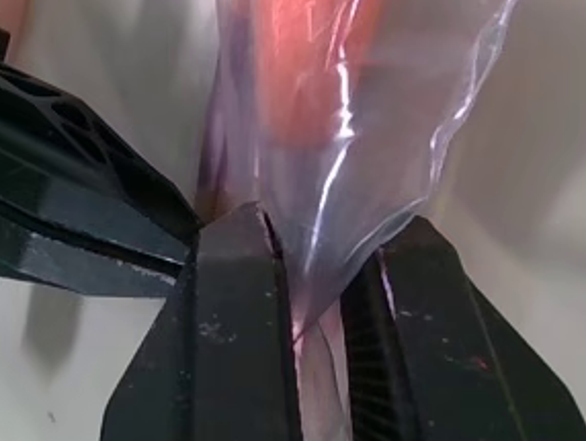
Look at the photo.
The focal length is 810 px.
In this image, the depth of the spot at pixel (214, 81) is roughly 131 mm.
The front-to-back separation from the spot at pixel (306, 37) back to the spot at pixel (56, 232) is 42 mm.
The spot at pixel (369, 89) appears at a camera distance of 86 mm.
